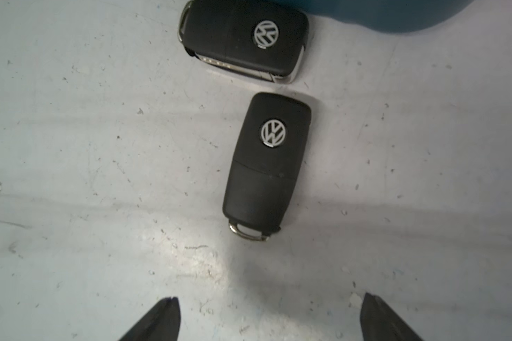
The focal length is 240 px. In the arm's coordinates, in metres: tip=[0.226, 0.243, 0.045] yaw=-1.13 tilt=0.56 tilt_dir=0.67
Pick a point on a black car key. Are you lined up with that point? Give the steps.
Black car key: pixel (276, 123)
Going straight down, the gripper lands at: (280, 283)
Error right in the picture ≈ 0.000 m
Error up in the picture ≈ 0.076 m
Picture right, in the arm's axes = (cos(yaw), sin(yaw)) = (cos(-1.13), sin(-1.13)) = (0.427, -0.904)
Picture up, in the arm's axes = (-sin(yaw), cos(yaw)) = (0.904, 0.427)
Move = error right · picture right + error up · picture up = 0.000 · (0.427, -0.904) + 0.076 · (0.904, 0.427) = (0.069, 0.032) m
Target = tip + move = (0.226, 0.243) + (0.069, 0.032) = (0.295, 0.275) m
Length of the move = √(0.069² + 0.032²) = 0.076 m
Lined up (within 0.02 m)? 0.076 ≥ 0.02, so no
